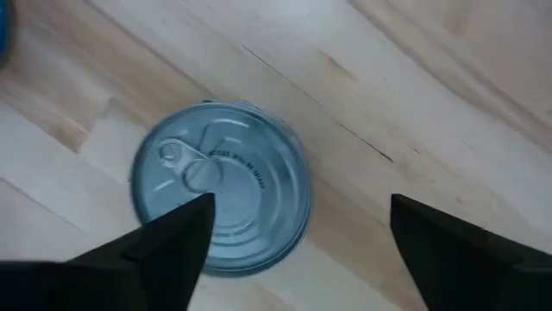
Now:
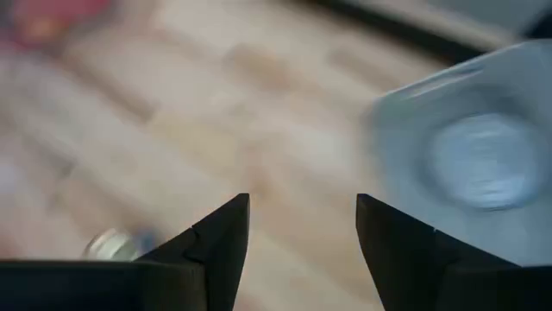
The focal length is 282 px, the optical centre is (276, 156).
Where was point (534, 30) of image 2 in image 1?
out of view
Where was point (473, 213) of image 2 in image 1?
out of view
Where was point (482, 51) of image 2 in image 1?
out of view
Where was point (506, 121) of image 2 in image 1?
out of view
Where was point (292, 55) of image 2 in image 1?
out of view
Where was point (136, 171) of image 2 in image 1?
out of view
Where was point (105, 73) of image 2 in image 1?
out of view
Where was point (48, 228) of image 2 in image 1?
out of view
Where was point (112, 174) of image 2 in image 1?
out of view
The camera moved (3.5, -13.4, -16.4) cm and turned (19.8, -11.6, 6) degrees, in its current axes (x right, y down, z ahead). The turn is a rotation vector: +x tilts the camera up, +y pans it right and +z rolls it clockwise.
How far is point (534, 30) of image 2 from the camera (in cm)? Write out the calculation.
Same point in image 1: out of view, so can't triangulate
Depth by eye ≈ 26.0 cm
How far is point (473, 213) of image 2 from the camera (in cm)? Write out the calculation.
Same point in image 1: out of view, so can't triangulate
Depth by eye ≈ 26.2 cm
